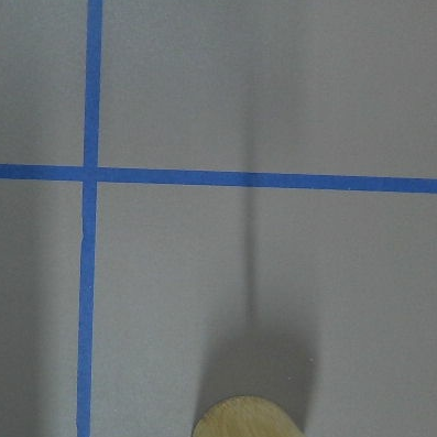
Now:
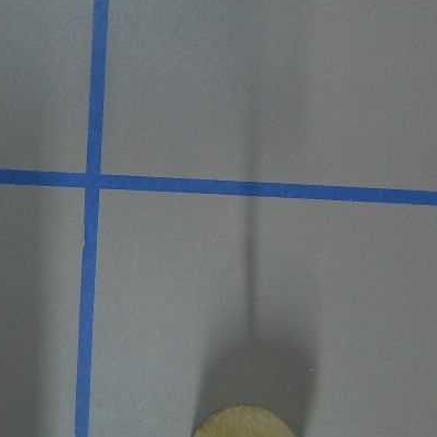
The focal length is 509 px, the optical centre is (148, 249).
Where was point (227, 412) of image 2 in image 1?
[228, 403]
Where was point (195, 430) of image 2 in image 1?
[196, 422]
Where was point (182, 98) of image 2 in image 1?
[178, 89]
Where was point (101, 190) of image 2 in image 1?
[99, 184]
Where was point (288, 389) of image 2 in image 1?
[289, 379]
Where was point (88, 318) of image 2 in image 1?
[88, 312]
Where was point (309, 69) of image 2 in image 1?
[307, 58]
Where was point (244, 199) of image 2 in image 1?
[243, 190]
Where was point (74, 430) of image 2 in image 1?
[76, 424]
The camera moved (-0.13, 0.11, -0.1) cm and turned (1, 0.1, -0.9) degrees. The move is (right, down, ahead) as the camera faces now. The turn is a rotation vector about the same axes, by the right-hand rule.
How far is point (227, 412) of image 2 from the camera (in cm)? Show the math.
Same point in image 1: (228, 403)
Lens distortion: small
Corrected for the turn = (228, 403) rotated by (-1, -0.1, 0.9) degrees = (225, 414)
Disparity in x = 225 - 227 = -2 px, too small to triangulate
Depth by eye ≈ 36.5 cm
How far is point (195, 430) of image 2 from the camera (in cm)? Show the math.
Same point in image 1: (196, 422)
Lens distortion: small
Corrected for the turn = (196, 422) rotated by (-1, -0.1, 0.9) degrees = (193, 433)
Disparity in y = 433 - 430 = 3 px, too small to triangulate
Depth by eye ≈ 37.3 cm
